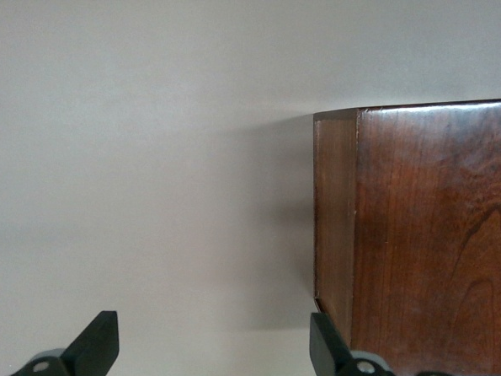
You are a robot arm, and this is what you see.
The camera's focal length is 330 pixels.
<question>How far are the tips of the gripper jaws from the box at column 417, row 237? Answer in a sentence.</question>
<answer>Distance from the claw tips to the box at column 417, row 237 is estimated at 303 millimeters.</answer>
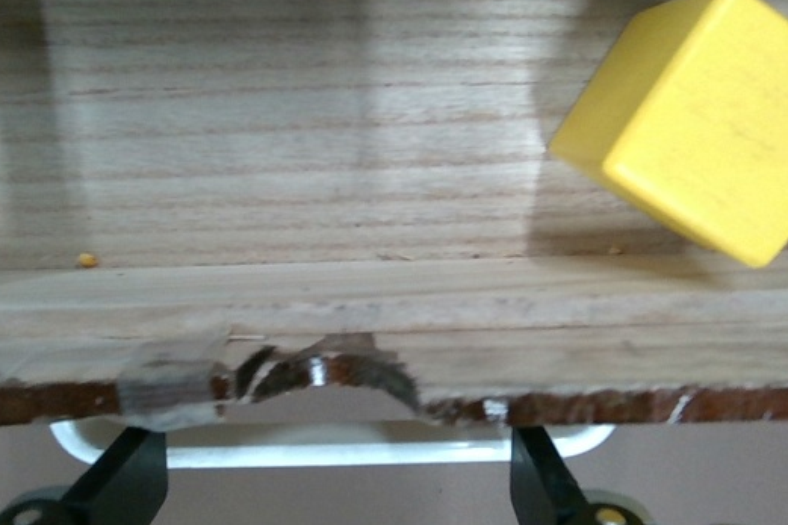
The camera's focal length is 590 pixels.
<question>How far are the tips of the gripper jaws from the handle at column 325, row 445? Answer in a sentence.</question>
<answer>Distance from the claw tips to the handle at column 325, row 445 is estimated at 5 millimeters.</answer>
